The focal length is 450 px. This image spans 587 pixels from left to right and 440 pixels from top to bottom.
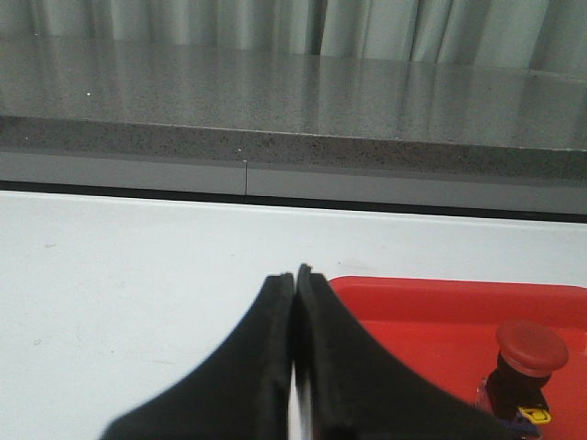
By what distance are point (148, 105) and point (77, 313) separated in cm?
30.4

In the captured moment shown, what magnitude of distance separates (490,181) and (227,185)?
1.056 feet

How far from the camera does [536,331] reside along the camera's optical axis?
270mm

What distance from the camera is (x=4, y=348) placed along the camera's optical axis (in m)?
0.33

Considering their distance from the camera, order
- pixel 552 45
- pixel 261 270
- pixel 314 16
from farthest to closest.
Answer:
pixel 552 45 → pixel 314 16 → pixel 261 270

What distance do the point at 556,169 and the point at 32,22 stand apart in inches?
45.39

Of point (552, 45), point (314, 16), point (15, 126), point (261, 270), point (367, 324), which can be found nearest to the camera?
point (367, 324)

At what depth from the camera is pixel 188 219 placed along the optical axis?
522 millimetres

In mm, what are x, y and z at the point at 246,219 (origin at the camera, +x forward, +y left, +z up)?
(530, 57, -23)

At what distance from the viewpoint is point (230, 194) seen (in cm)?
57.4

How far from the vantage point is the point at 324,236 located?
1.662 feet

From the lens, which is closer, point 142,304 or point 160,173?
point 142,304

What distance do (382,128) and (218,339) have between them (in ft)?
1.09

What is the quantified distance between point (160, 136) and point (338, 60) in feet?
1.99

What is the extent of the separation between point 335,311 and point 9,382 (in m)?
0.31

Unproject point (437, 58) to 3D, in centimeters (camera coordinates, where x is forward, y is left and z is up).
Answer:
(107.3, -34.1, 33.6)

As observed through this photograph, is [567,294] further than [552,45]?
No

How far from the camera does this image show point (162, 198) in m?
0.57

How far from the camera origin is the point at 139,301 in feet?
1.28

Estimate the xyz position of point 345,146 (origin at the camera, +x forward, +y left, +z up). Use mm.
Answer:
(526, -60, 63)

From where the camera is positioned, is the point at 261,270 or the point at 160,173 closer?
the point at 261,270

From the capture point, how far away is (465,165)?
533mm

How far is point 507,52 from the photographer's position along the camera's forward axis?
109.2 cm
